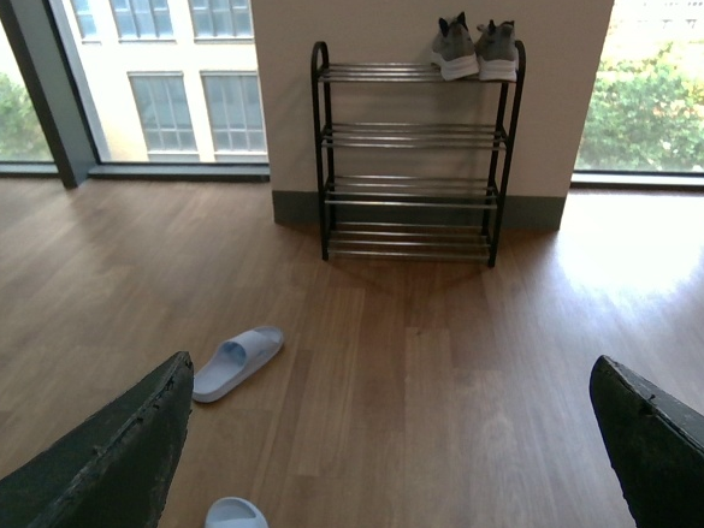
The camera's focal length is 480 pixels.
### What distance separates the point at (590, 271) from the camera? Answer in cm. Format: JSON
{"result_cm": 127.8}

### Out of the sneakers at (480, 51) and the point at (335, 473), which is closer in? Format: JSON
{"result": "point at (335, 473)"}

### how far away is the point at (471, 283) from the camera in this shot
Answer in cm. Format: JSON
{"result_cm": 122.9}

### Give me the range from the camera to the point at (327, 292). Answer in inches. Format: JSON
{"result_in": 47.1}

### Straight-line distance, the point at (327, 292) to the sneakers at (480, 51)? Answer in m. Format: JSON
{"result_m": 0.671}

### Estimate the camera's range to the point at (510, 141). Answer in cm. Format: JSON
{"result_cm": 124.2}

